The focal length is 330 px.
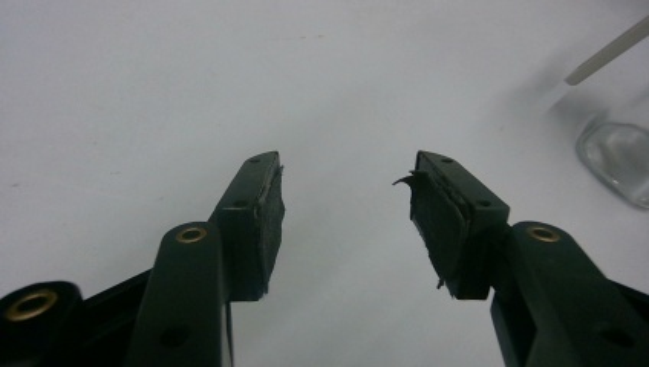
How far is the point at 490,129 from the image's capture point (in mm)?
247

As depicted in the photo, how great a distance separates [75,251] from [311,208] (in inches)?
5.06

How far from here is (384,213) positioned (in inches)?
8.18

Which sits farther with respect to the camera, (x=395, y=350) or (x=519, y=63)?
(x=519, y=63)

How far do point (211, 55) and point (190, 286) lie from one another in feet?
0.71

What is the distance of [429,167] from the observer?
0.10 meters

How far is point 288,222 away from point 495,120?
17.6 centimetres

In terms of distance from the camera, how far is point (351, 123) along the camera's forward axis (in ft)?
0.76

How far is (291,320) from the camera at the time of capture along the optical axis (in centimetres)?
17.6

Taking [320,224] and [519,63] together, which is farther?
[519,63]

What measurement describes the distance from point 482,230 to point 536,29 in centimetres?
31.3

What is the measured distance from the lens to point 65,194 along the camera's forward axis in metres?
0.18

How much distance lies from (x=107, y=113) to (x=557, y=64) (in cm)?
35.4

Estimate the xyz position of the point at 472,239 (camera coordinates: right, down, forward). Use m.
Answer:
(0.035, 0.013, 0.079)

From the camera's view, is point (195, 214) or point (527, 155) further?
point (527, 155)

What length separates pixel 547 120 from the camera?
259mm

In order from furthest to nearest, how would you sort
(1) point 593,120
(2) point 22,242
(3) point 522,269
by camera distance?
(1) point 593,120, (2) point 22,242, (3) point 522,269

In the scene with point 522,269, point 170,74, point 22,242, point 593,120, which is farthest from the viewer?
point 593,120

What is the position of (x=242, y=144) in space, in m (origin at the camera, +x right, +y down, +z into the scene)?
(-0.053, -0.025, 0.213)

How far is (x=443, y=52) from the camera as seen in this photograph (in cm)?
27.3

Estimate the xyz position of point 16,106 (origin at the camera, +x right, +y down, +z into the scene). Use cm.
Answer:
(-19.0, -4.8, 20.3)

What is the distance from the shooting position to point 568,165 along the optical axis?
0.24m

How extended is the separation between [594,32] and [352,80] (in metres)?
0.25
